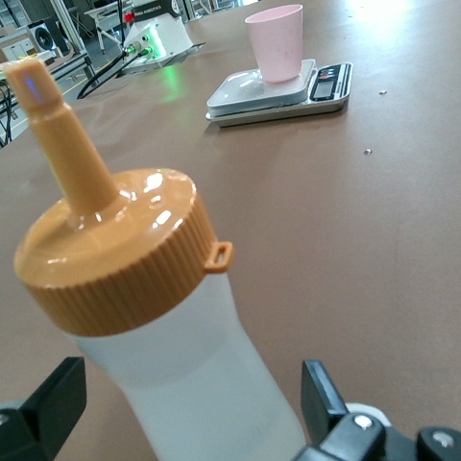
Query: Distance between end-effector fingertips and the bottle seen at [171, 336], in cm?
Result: 7.6 centimeters
